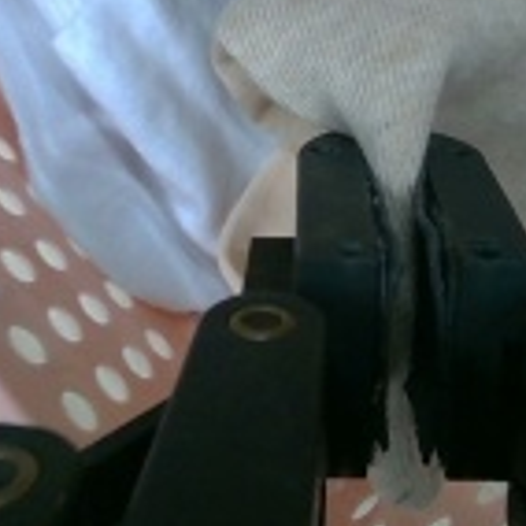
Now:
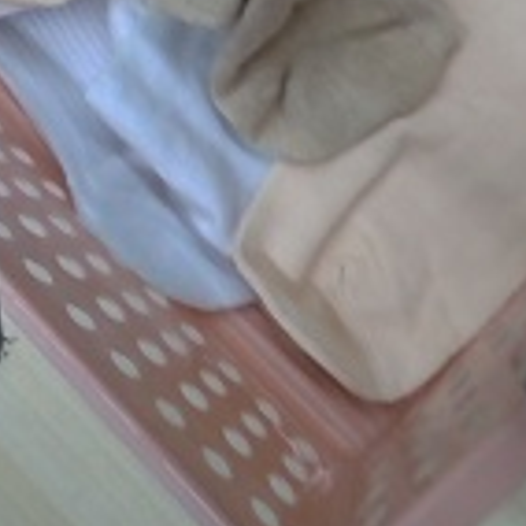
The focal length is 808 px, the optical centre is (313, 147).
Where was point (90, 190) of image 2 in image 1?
[47, 153]
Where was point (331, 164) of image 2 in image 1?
hidden
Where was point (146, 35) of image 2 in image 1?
out of view
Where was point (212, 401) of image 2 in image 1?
hidden
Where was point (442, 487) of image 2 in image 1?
out of view
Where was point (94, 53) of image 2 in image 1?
out of view
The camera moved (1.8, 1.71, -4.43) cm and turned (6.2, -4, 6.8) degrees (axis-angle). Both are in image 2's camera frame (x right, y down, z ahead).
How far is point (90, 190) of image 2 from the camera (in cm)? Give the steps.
Same point in image 1: (47, 153)
Lens distortion: small
Without the rotation = (47, 153) rotated by (-6.2, 4, -6.8) degrees = (114, 268)
Parallax in y = 268 − 190 = 78 px
Pixels from centre = 268 − 147 = 121 px
Depth = (focal length × move down − pixels from centre × move ahead) ÷ parallax = (808 × 1.71 − 121 × (-4.43)) ÷ 78 = (1381.68 − (-536.03)) ÷ 78 = 1917.71 ÷ 78 = 24.6 cm
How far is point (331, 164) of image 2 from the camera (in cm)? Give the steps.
Same point in image 1: hidden, so can't triangulate
Estimated depth ≈ 24.0 cm
